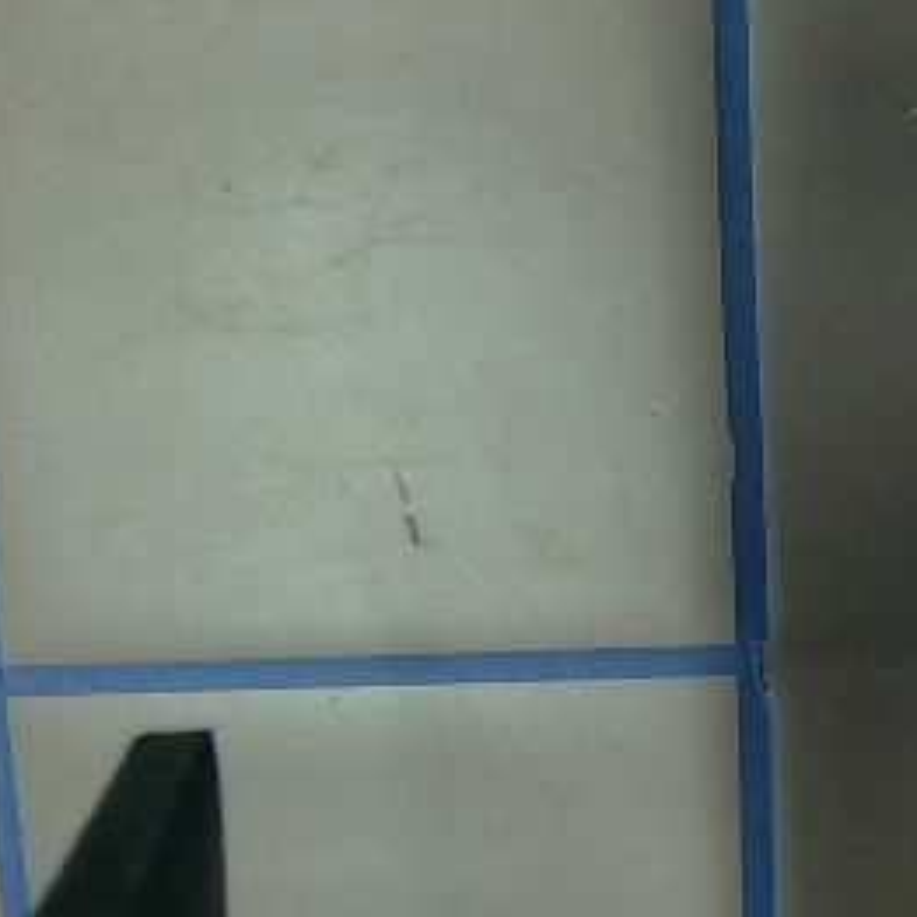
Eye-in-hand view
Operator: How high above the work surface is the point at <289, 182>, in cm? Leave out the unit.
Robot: 0.0
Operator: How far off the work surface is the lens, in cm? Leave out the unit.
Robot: 46.9
